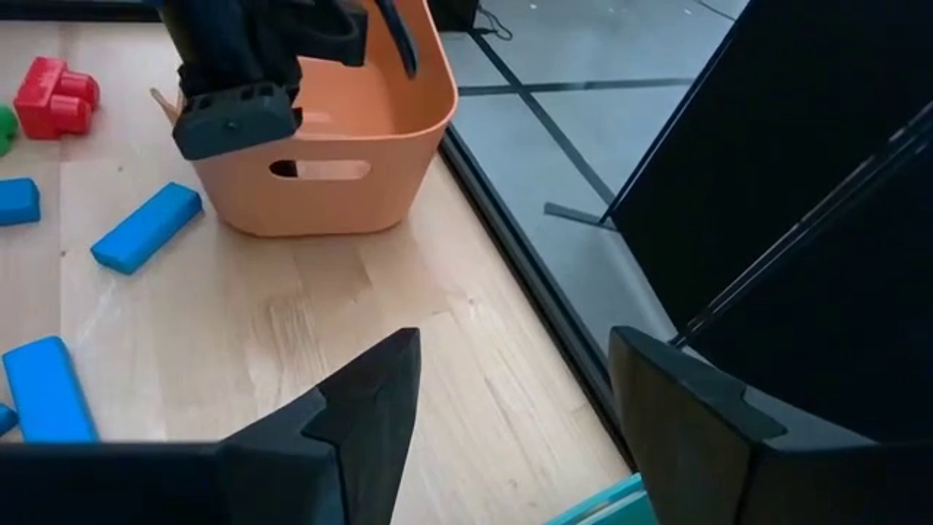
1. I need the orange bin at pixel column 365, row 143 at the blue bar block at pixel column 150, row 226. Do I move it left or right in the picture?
left
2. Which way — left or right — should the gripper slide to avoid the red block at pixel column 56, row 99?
right
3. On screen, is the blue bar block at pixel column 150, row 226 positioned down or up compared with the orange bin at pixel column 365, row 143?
down
